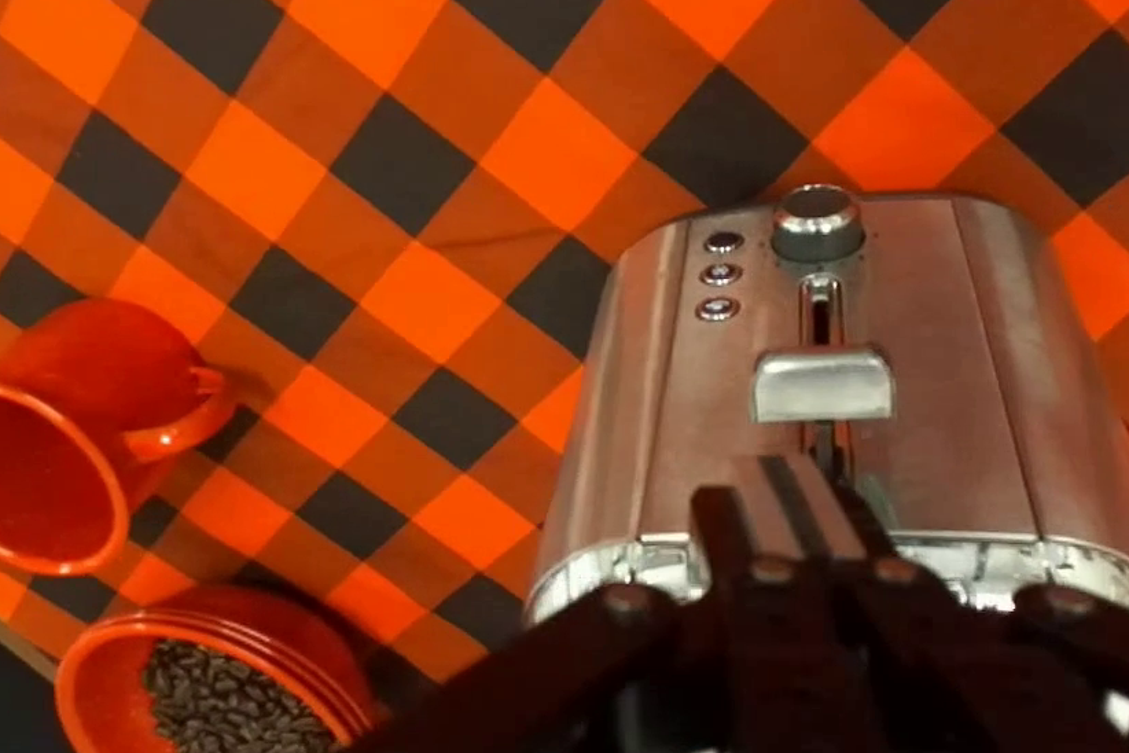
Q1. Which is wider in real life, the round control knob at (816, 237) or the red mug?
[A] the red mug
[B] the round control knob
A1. [A] the red mug

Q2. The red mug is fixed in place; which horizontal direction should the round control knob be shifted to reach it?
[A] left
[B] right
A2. [A] left

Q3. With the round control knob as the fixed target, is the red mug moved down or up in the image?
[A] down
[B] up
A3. [B] up

